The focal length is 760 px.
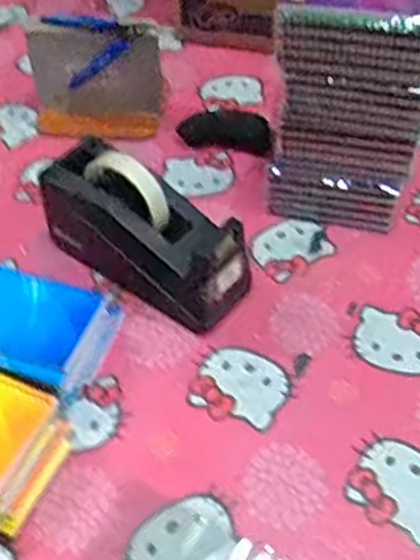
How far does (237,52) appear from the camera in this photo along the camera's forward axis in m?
0.996

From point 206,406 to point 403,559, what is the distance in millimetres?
190

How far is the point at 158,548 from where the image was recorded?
563 mm

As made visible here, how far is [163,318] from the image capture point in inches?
27.45

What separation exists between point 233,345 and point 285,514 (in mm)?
158

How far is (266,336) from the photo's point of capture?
689 millimetres

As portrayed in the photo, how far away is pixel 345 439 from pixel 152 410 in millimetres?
160

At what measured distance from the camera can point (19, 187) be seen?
821 mm

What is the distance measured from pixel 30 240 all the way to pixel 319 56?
0.339 metres

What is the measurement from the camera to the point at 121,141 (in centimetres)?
86.0

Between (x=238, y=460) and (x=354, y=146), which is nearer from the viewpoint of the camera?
(x=238, y=460)

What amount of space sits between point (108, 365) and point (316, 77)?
0.321 metres

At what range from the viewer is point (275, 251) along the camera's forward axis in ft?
2.503

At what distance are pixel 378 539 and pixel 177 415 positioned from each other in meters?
0.182

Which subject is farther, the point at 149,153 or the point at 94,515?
the point at 149,153

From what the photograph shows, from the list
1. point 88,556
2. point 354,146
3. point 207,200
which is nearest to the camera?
point 88,556

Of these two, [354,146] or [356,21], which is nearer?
[356,21]

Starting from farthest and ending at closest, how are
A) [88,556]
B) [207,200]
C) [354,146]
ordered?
1. [207,200]
2. [354,146]
3. [88,556]

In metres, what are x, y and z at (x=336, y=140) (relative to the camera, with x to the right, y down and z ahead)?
(0.123, -0.136, 0.729)

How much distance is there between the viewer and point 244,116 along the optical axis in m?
0.904

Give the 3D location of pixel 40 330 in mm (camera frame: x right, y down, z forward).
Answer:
(-141, 41, 631)

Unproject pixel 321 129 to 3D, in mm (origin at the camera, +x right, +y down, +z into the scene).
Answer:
(108, -145, 723)

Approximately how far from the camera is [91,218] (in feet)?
2.263
